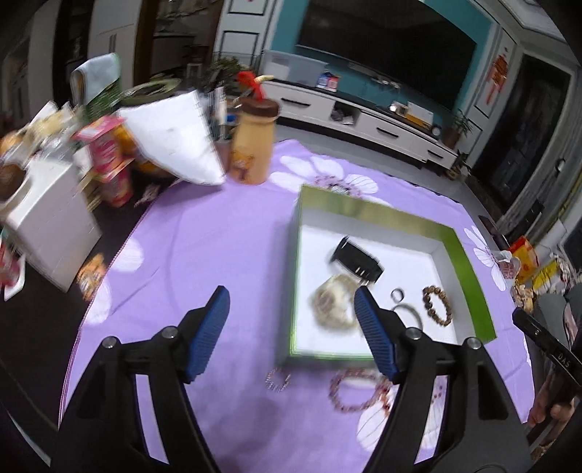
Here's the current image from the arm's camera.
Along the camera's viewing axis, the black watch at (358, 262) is 26 centimetres out.
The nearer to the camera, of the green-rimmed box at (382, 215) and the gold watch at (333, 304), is the gold watch.
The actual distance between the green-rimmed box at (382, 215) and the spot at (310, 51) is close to 193 centimetres.
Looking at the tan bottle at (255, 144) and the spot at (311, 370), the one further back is the tan bottle at (255, 144).
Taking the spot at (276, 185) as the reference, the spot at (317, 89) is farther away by 112 centimetres.
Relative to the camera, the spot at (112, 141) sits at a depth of 21 centimetres.
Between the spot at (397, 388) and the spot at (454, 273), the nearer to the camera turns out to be the spot at (397, 388).
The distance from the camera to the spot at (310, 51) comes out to 148 centimetres.
